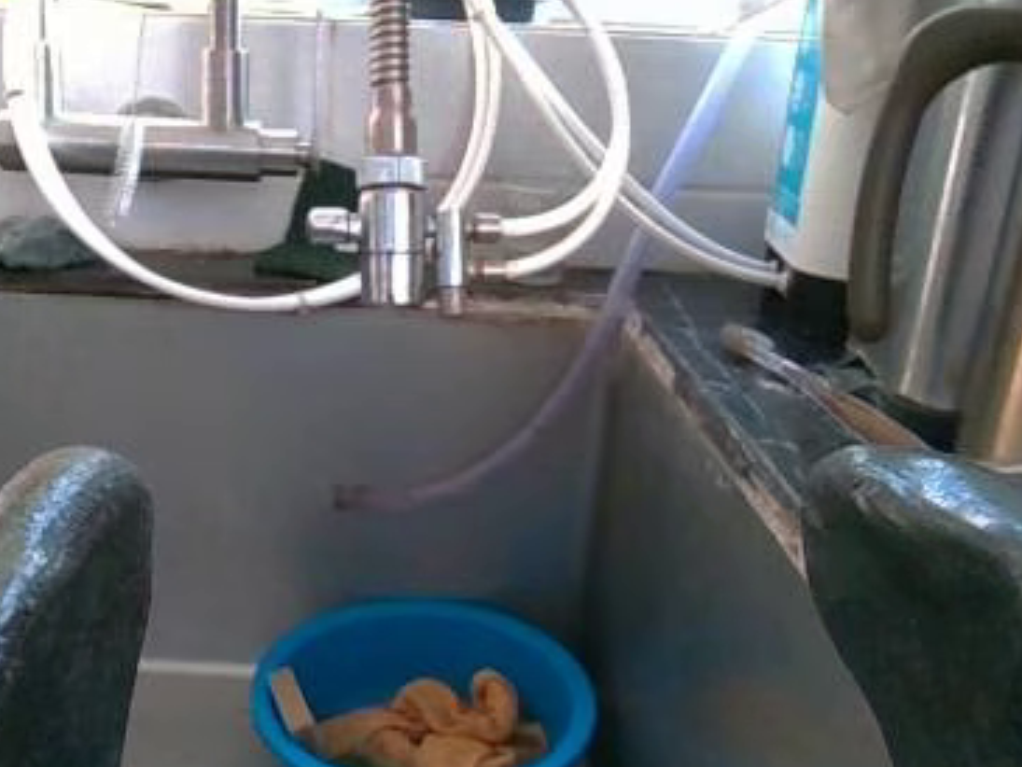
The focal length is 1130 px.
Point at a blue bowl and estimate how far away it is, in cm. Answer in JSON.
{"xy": [351, 656], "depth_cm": 58.9}
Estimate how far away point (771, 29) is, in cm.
53.6
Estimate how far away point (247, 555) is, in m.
0.604
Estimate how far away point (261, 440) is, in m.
0.580
